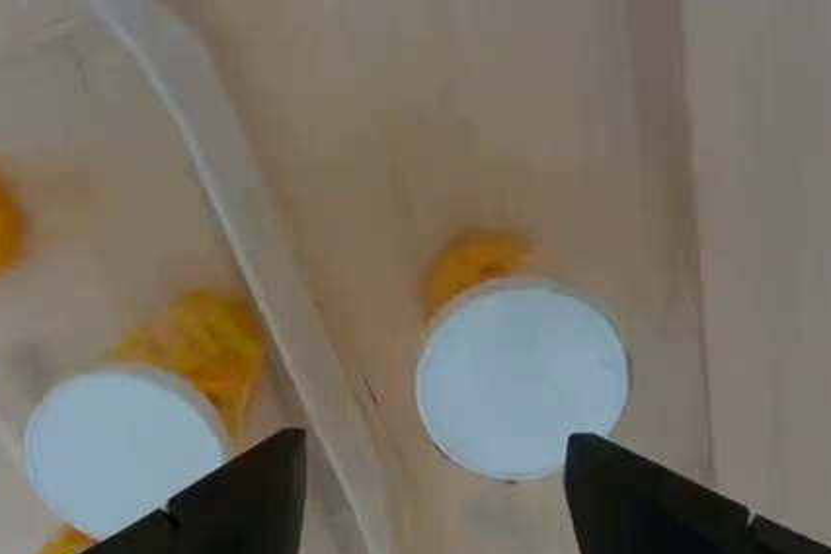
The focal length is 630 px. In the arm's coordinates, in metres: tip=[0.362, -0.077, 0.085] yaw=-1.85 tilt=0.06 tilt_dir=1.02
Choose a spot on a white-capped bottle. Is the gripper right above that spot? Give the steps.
White-capped bottle: pixel (521, 377)
Spot straight below the gripper: (446, 403)
Gap right in the picture ≈ 0.016 m
Gap up in the picture ≈ 0.007 m
Picture right, in the arm's axes = (cos(yaw), sin(yaw)) = (cos(-1.85), sin(-1.85)) = (-0.276, -0.961)
Picture up, in the arm's axes = (-sin(yaw), cos(yaw)) = (0.961, -0.276)
Move = gap right × picture right + gap up × picture up = 0.016 × (-0.276, -0.961) + 0.007 × (0.961, -0.276) = (0.002, -0.017) m
New position = tip + move = (0.362, -0.077) + (0.002, -0.017) = (0.364, -0.094) m
Distance to move = √(0.002² + (-0.017)²) = 0.017 m
Lined up (within 0.02 m)? 0.017 < 0.02, so yes
